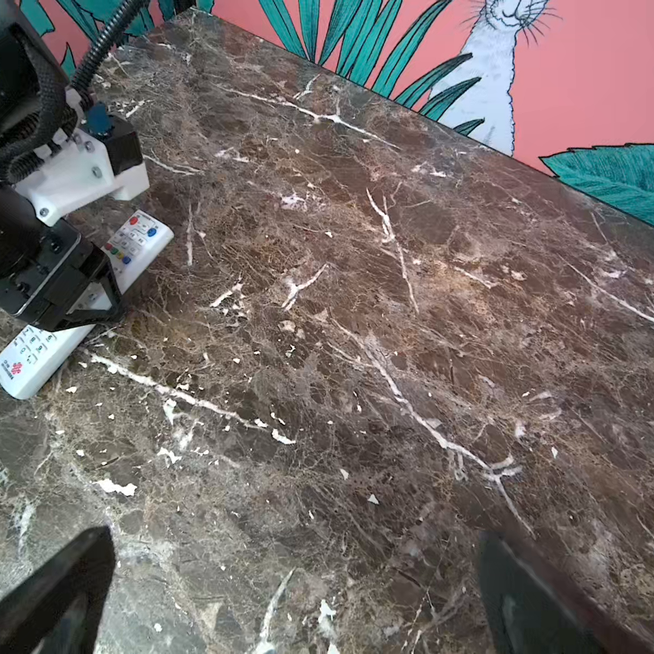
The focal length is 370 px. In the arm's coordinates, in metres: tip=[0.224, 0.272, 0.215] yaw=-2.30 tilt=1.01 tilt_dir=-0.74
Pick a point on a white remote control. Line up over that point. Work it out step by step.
White remote control: pixel (37, 352)
Going straight down, the gripper lands at: (284, 564)
Offset right in the picture ≈ -0.211 m
Offset up in the picture ≈ 0.146 m
Picture right, in the arm's axes = (cos(yaw), sin(yaw)) = (cos(-2.30), sin(-2.30)) = (-0.666, -0.746)
Picture up, in the arm's axes = (-sin(yaw), cos(yaw)) = (0.746, -0.666)
Move = offset right * picture right + offset up * picture up = -0.211 * (-0.666, -0.746) + 0.146 * (0.746, -0.666) = (0.249, 0.060) m
New position = tip + move = (0.224, 0.272) + (0.249, 0.060) = (0.473, 0.332) m
Distance to move = sqrt(0.249^2 + 0.060^2) = 0.256 m
Already lined up (within 0.02 m)? 0.256 >= 0.02, so no
